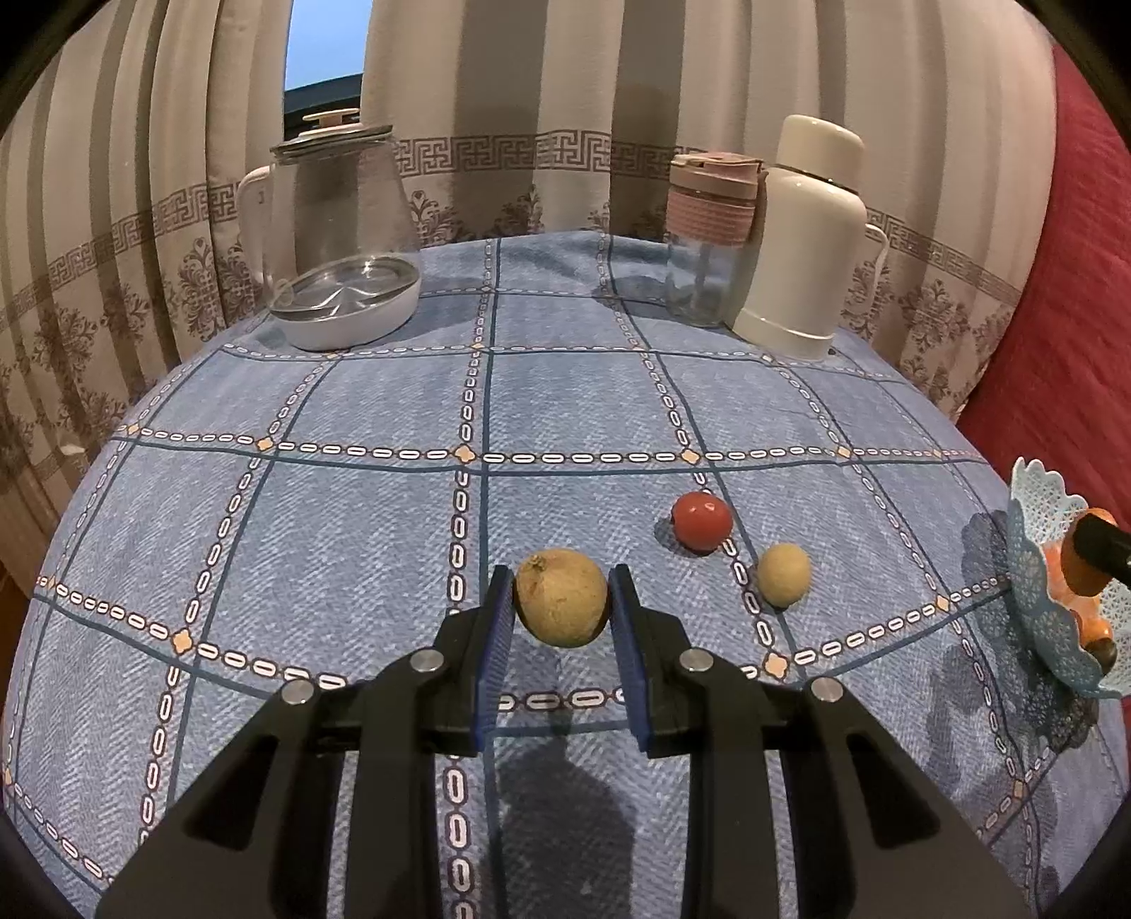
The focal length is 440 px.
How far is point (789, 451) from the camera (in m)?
0.253
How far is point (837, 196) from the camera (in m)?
0.274
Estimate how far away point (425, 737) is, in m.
0.061
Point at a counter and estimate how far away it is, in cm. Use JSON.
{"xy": [354, 522], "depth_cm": 18.9}
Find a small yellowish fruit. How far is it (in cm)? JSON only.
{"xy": [783, 573], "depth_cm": 16.4}
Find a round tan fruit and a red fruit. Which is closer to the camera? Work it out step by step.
Round tan fruit: at (563, 596), depth ≈ 10.8 cm
Red fruit: at (702, 520), depth ≈ 18.5 cm
Compare the depths: 10.8 < 18.5
Answer: round tan fruit
